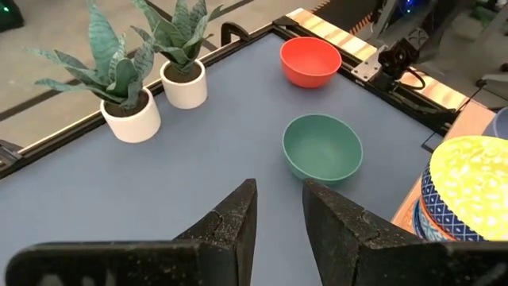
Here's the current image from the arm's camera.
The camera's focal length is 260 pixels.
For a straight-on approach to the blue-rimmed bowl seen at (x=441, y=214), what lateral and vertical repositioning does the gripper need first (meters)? 0.14 meters right, 0.07 meters down
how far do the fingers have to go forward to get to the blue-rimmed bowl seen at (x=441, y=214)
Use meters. 0.08 meters
